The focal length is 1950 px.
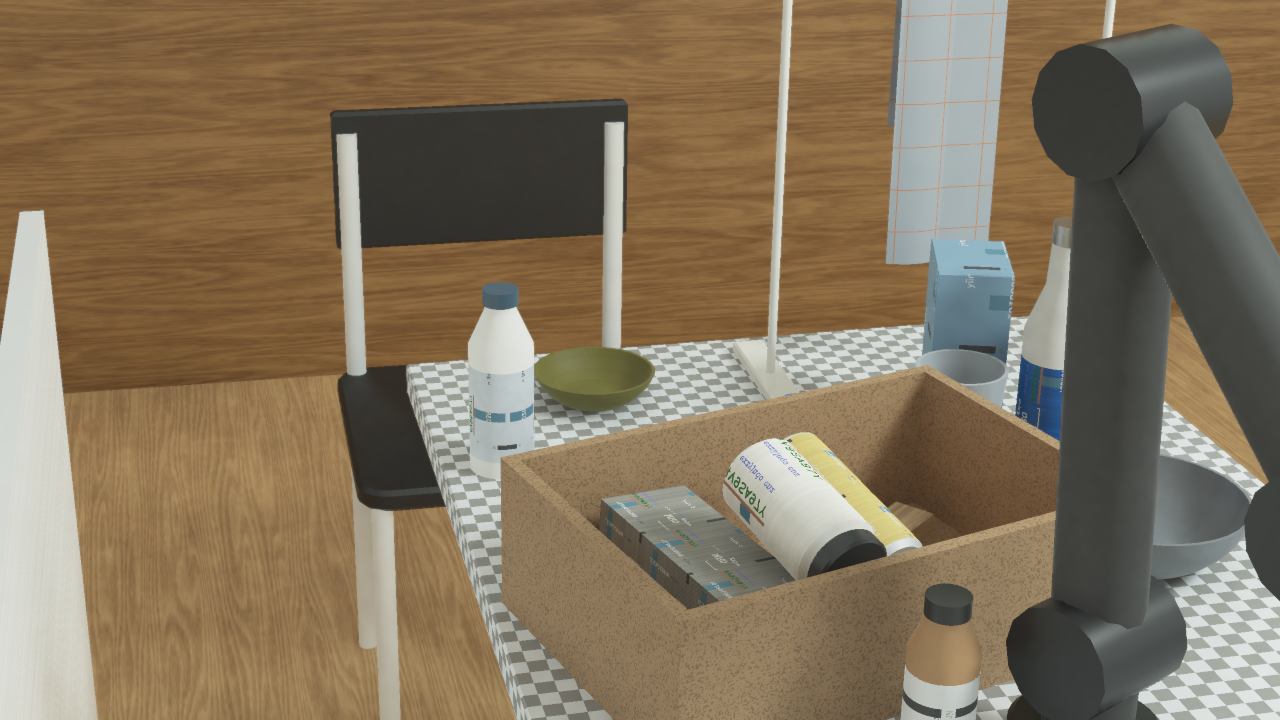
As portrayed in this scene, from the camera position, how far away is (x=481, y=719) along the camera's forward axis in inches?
111.66

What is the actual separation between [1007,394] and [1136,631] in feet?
2.090

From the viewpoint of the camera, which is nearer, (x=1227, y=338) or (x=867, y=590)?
(x=1227, y=338)

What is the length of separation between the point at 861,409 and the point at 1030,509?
0.515 feet

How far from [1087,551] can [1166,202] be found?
23.7cm

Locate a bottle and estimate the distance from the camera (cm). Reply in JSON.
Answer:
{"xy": [943, 659], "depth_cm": 120.7}

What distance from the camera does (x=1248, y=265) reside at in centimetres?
102.6

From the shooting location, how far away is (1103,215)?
110.8 centimetres

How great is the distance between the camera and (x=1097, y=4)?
13.258 feet

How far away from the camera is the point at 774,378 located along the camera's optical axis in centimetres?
181.4

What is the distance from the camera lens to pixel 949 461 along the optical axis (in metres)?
1.550

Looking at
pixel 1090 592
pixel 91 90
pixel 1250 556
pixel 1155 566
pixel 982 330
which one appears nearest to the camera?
pixel 1250 556

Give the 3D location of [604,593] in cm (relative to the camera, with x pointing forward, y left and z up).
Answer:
(128.3, 2.3, -15.4)

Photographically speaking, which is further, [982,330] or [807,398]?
[982,330]

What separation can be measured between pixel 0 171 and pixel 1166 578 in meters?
2.783

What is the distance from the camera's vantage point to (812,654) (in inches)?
49.44

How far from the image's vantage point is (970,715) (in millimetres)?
1229

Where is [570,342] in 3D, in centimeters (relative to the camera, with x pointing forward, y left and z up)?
(407.8, 14.6, 3.7)
